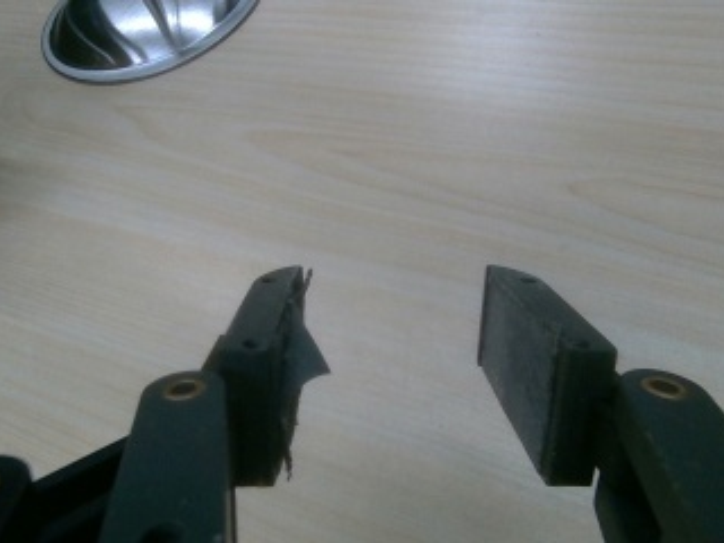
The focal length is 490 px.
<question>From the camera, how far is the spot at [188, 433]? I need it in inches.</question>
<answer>2.4</answer>
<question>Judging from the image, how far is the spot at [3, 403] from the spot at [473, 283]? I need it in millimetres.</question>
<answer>195</answer>
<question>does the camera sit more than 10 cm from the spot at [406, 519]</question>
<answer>Yes.</answer>
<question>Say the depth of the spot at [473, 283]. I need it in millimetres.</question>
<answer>187</answer>
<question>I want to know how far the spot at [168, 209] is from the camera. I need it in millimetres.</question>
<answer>229</answer>
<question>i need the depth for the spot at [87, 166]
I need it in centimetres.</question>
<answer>25.2</answer>
